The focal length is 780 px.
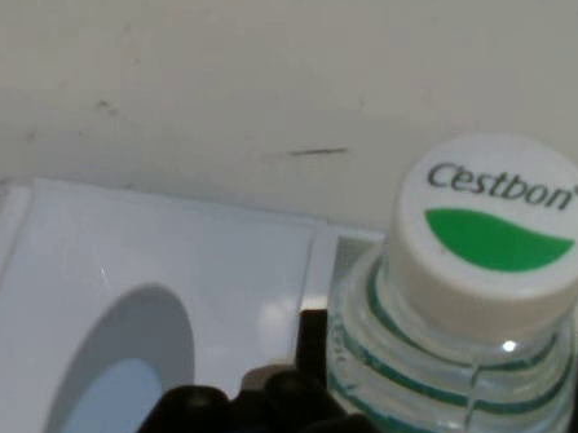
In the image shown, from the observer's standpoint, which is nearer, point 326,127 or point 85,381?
point 85,381

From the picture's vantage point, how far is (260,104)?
0.379 meters

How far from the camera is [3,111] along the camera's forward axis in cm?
37.7

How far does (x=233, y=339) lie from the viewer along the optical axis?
0.234 meters

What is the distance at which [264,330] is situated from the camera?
235 mm

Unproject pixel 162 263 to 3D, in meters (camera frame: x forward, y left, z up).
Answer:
(0.246, 0.040, -0.015)

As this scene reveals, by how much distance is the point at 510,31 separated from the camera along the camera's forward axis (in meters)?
0.402

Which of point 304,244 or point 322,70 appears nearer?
point 304,244

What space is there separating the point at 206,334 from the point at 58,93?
19.7 centimetres

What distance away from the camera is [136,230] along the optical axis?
25.2cm

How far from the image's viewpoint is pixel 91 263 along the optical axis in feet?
0.807

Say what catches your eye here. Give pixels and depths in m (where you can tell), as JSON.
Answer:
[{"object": "box floor", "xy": [132, 331], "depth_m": 0.266}, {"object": "bottle", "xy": [481, 336]}]

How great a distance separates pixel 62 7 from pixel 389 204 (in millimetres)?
204

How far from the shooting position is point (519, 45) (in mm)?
397

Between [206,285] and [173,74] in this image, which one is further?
[173,74]

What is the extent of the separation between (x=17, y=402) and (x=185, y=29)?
0.236 meters

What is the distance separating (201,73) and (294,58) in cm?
4.7

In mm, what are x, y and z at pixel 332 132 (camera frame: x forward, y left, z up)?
(371, -21, 40)
